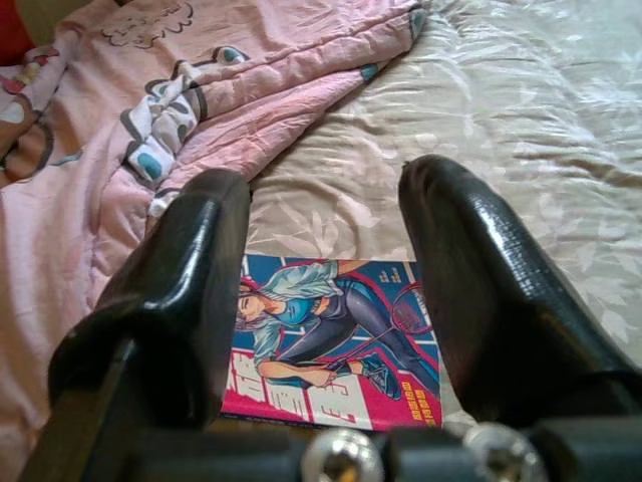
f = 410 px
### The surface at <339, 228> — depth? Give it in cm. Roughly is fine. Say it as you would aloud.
Forty-three centimetres.

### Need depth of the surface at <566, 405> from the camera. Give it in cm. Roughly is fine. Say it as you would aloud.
Six centimetres.

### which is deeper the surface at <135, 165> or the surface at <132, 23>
The surface at <132, 23>.

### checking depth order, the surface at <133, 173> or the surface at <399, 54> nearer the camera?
The surface at <133, 173>.

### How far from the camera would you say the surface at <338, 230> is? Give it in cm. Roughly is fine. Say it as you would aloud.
Forty-three centimetres.

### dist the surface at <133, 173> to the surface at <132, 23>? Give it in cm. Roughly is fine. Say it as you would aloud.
Forty-five centimetres.

